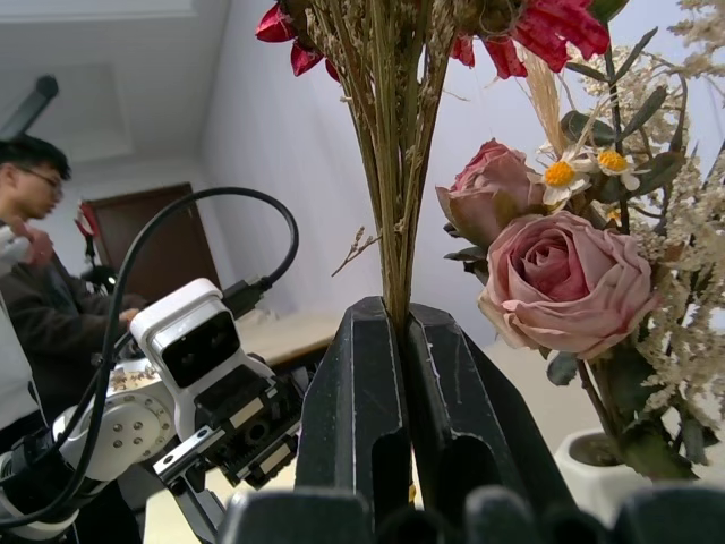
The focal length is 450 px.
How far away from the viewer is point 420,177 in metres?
0.086

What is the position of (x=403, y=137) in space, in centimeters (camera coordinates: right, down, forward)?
(0.9, -2.5, 8.4)

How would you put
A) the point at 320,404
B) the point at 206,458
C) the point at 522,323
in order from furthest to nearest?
1. the point at 206,458
2. the point at 522,323
3. the point at 320,404

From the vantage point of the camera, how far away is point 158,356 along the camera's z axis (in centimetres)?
24.1

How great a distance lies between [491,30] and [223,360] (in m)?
0.219

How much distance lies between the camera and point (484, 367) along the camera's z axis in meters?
0.071

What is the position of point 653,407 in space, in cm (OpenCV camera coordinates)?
(12.9, 5.9, 19.3)

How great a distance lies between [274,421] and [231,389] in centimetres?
3.1

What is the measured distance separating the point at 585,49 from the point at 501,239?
0.255 feet

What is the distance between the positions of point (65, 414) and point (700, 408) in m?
0.365

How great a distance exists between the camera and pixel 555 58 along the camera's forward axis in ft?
0.346

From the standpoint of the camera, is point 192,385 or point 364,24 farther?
point 192,385

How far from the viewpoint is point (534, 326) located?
166mm

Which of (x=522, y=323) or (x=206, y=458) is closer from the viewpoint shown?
(x=522, y=323)

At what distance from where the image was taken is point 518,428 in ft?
0.210

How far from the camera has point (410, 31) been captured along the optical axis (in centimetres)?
8.3

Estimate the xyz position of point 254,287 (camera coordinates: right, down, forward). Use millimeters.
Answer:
(-61, 9, 268)

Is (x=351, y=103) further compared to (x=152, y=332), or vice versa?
(x=152, y=332)

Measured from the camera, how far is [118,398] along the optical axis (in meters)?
0.294

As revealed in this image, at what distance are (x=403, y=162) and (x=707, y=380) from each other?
0.178 m

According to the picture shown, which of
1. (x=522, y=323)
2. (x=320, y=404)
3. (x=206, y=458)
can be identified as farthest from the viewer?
(x=206, y=458)

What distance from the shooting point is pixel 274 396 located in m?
0.256
